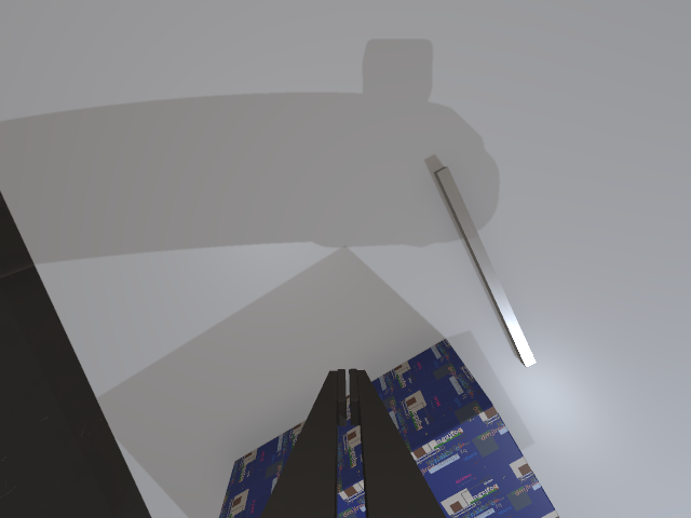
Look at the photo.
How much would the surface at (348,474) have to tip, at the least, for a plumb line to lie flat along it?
0°
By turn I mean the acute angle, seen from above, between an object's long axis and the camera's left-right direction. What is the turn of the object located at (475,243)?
62°
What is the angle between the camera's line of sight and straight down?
14°
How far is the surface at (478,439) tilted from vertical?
90°
